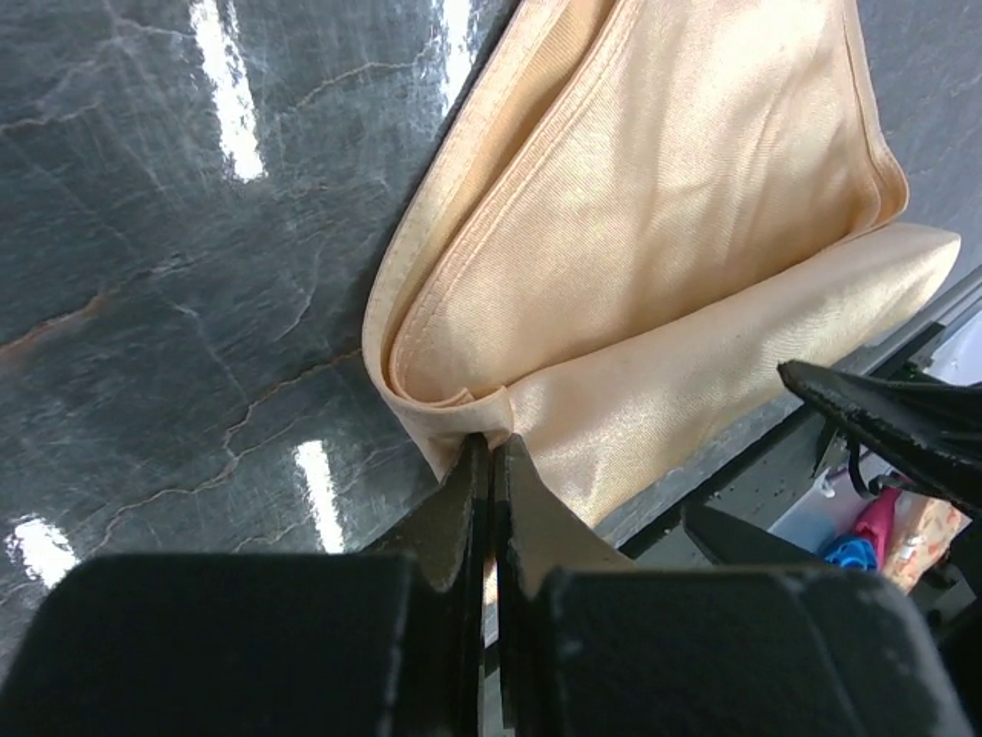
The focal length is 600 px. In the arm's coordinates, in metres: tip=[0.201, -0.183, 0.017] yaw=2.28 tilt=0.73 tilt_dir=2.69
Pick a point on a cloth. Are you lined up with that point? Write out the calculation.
Cloth: at (652, 211)
Going straight down, the gripper lands at: (462, 420)
Gap right in the picture ≈ 0.068 m
Gap up in the picture ≈ 0.041 m
Picture right, in the arm's axes = (cos(yaw), sin(yaw)) = (cos(2.28), sin(2.28)) = (-0.651, 0.759)
Picture up, in the arm's axes = (-sin(yaw), cos(yaw)) = (-0.759, -0.651)
Move = gap right × picture right + gap up × picture up = 0.068 × (-0.651, 0.759) + 0.041 × (-0.759, -0.651) = (-0.075, 0.025) m
Target = tip + move = (0.201, -0.183) + (-0.075, 0.025) = (0.126, -0.158) m
Length of the move = √((-0.075)² + 0.025²) = 0.079 m
Lined up (within 0.02 m)? 0.079 ≥ 0.02, so no
